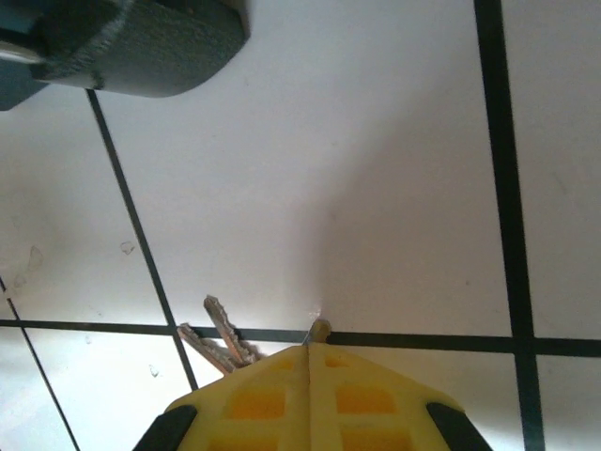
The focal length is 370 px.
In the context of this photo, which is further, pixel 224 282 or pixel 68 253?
pixel 68 253

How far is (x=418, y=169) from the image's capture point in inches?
2.86

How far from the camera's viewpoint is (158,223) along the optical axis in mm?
109

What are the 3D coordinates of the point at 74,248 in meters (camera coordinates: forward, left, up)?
(0.131, 0.080, -0.007)

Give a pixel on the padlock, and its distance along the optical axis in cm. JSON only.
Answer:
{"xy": [141, 42], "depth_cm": 6.6}

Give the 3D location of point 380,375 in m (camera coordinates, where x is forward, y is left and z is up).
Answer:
(0.073, -0.016, -0.029)

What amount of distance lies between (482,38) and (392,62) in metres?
0.015

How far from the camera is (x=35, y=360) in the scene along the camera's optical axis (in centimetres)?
17.4

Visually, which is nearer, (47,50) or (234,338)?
(47,50)

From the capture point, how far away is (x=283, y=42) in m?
0.076

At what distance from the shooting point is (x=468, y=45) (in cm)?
6.3

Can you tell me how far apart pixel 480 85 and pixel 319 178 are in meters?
0.035

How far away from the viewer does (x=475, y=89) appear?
0.064 metres

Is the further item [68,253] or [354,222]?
[68,253]

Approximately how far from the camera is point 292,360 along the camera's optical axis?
81 mm

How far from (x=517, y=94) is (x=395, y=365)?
0.209 ft

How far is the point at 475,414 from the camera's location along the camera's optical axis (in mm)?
84

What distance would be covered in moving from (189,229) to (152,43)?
0.165 feet
